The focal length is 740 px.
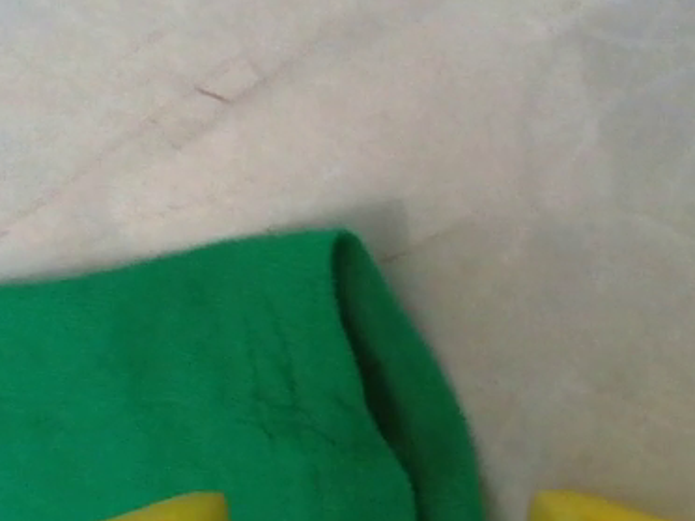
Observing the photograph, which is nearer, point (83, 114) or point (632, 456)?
point (632, 456)

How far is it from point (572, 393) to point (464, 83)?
40mm

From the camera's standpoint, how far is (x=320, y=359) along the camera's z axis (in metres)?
0.100

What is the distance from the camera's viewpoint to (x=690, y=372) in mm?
83

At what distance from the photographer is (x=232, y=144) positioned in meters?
0.100

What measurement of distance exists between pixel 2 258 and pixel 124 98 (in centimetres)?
3.9

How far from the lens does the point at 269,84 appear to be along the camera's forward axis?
0.095 meters

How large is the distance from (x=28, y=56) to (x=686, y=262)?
95 mm

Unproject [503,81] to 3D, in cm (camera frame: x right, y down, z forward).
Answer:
(1.8, -2.1, 8.3)

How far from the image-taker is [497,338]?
0.091m

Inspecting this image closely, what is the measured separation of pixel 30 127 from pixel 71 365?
3.8cm

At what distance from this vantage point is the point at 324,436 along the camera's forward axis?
0.336 feet

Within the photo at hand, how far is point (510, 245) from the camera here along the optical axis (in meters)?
0.088

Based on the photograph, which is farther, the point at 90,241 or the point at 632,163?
the point at 90,241

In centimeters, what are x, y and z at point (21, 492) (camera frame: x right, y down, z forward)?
(-5.7, 4.0, 12.8)

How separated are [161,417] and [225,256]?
2.8cm

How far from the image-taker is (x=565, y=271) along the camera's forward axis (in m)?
0.086

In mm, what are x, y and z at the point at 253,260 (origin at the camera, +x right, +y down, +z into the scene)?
(-13, 0, 102)

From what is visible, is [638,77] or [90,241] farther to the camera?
[90,241]

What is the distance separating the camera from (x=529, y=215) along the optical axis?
0.282 feet

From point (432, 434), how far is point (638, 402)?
0.086 feet
